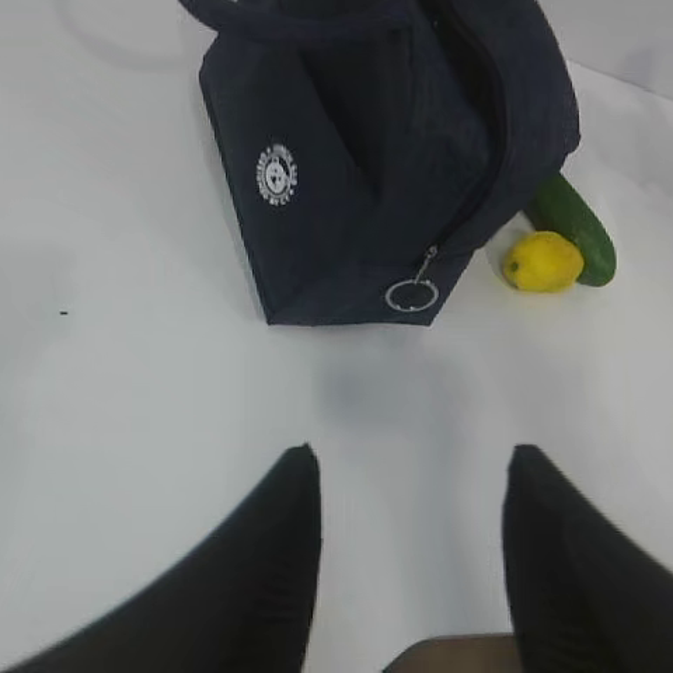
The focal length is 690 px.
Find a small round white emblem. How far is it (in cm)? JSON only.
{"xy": [278, 174], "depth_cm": 39.7}
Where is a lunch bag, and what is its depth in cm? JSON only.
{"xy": [375, 156], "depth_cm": 33.2}
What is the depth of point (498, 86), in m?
0.334
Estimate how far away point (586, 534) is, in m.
0.088
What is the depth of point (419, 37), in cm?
32.0
